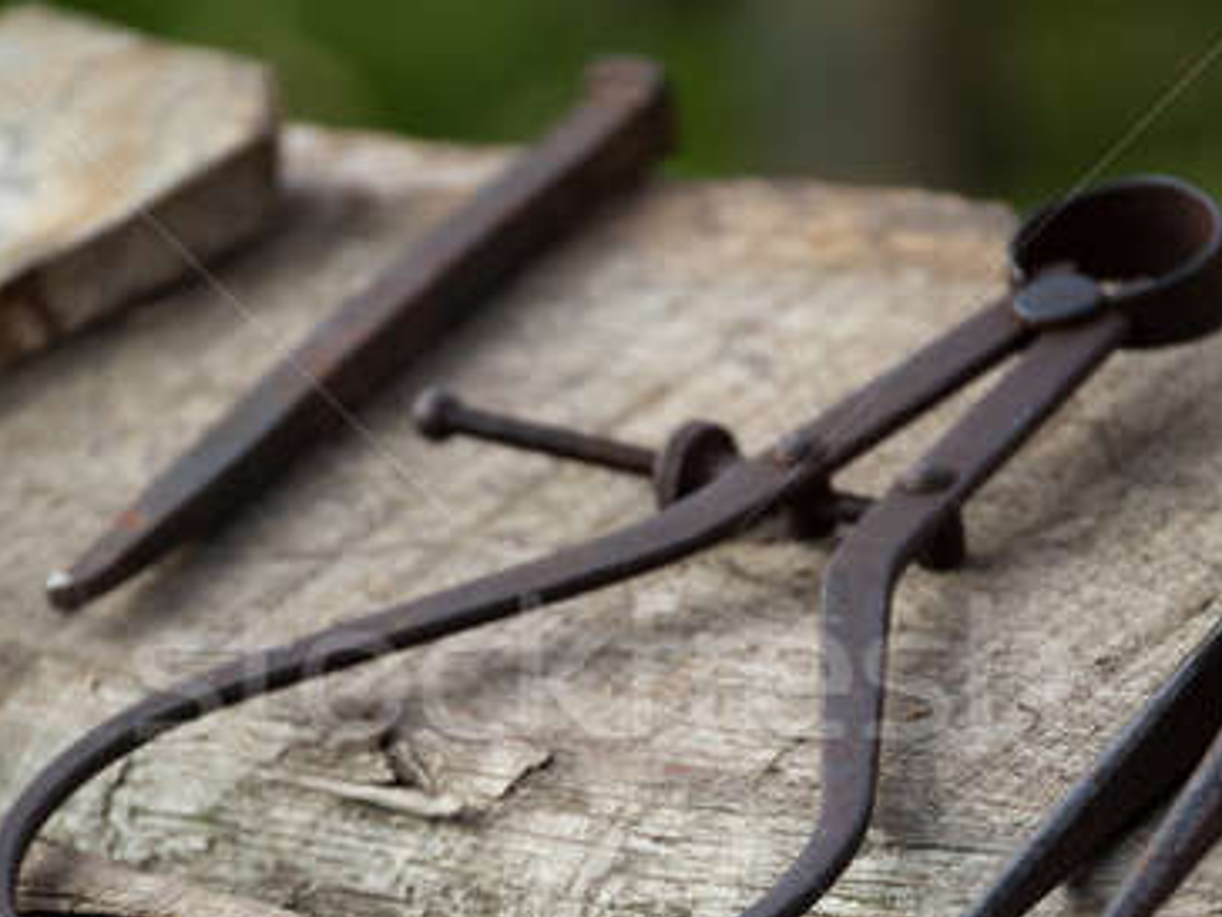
**Question:** How far does pixel (740, 676) lie from the point of view of this shot?
[a] 20.1 inches [b] 9.3 inches [c] 4.3 inches
**Answer:** a

**Question:** Of pixel (1049, 263) and pixel (82, 72), which sits deeper in the scene?
[a] pixel (82, 72) [b] pixel (1049, 263)
**Answer:** a

**Question:** I'd like to know the distance between the rusted chisel at (394, 320) and pixel (740, 676).
[a] 10.5 inches [b] 4.9 inches [c] 1.1 inches [d] 2.3 inches
**Answer:** b

**Question:** distance from camera to the rusted chisel at (394, 320)?
[a] 11.0 inches [b] 23.8 inches
**Answer:** b

